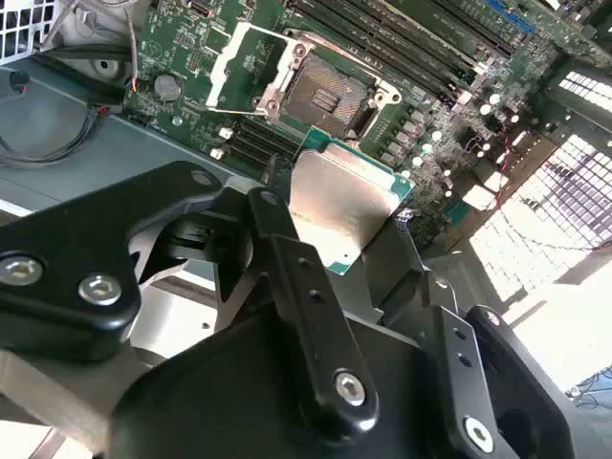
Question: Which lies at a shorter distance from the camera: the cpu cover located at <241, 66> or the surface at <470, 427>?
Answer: The surface at <470, 427>

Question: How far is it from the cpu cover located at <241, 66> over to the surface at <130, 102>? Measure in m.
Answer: Approx. 0.097 m

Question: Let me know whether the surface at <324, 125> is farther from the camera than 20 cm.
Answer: Yes

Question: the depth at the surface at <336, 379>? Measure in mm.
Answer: Approx. 62 mm

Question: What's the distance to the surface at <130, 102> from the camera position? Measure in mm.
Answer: Approx. 305 mm

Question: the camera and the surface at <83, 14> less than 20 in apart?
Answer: Yes

